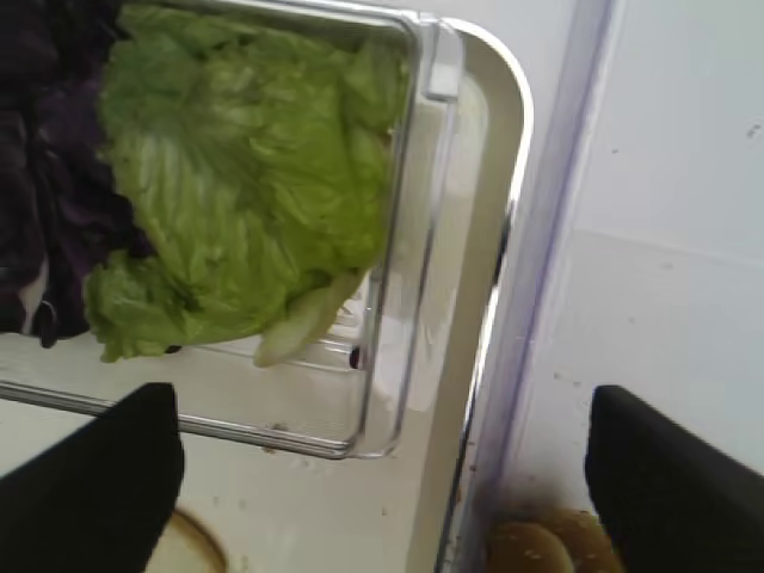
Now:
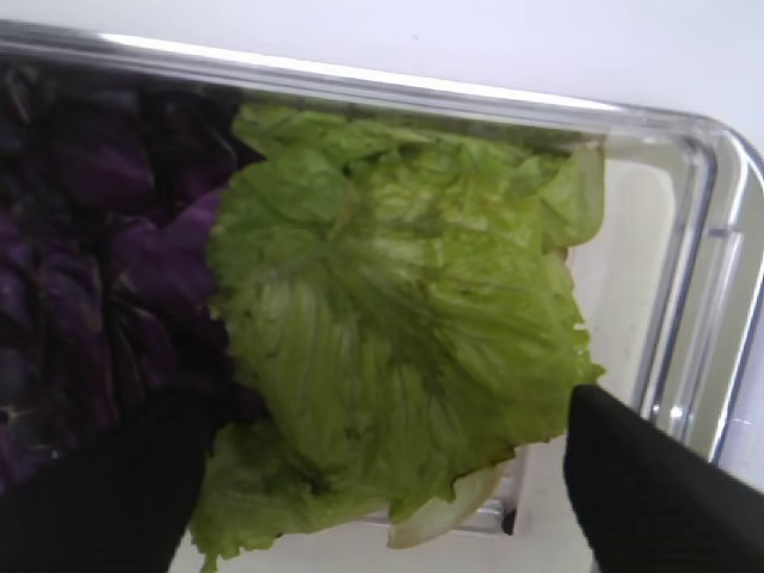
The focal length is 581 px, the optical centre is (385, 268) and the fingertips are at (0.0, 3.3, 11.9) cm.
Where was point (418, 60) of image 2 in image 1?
out of view
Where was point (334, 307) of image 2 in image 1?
[193, 161]
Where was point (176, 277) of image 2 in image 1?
[81, 133]
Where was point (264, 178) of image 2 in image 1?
[131, 55]
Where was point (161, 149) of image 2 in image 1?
[71, 38]
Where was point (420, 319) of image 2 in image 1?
[250, 168]
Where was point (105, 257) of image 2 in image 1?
[29, 116]
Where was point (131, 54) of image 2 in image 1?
out of view
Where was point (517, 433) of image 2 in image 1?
[330, 264]
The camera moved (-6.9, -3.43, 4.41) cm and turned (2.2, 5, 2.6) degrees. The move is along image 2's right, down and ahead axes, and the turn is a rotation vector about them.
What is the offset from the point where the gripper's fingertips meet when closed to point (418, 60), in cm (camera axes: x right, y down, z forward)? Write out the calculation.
In image 1: out of view, so can't triangulate
Depth by eye ≈ 15.6 cm
Right of the camera = (x - centre x) × depth / focal length = (418 - 385) × 15.6 / 581 = 0.9 cm
Down from the camera = (y - centre y) × depth / focal length = (60 - 268) × 15.6 / 581 = -5.6 cm
Offset = (right, down, depth) - fingertips = (0.9, -5.6, 15.6) - (0.0, 3.3, 11.9) = (0.9, -8.9, 3.7) cm
Between the fingers? no
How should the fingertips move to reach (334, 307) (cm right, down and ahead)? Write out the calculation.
In image 1: (193, 161)
Lens distortion: small
Without the rotation = (193, 161) rotated by (-2.2, -5, -2.6) degrees = (132, 191)
Disparity in x = 132 - 334 = -202 px
Pixels from centre = 132 - 385 = -253 px
Depth = (focal length × move right - pixels from centre × move ahead) / disparity = (581 × (-6.9) - (-253) × 4.41) / (-202) = (-4008.9 - (-1115.73)) / (-202) = -2893.17 / (-202) = 14.3 cm
Right of the camera = (x - centre x) × depth / focal length = (334 - 385) × 14.3 / 581 = -1.3 cm
Down from the camera = (y - centre y) × depth / focal length = (307 - 268) × 14.3 / 581 = 1.0 cm
Offset = (right, down, depth) - fingertips = (-1.3, 1.0, 14.3) - (0.0, 3.3, 11.9) = (-1.3, -2.3, 2.4) cm
Between the fingers? no
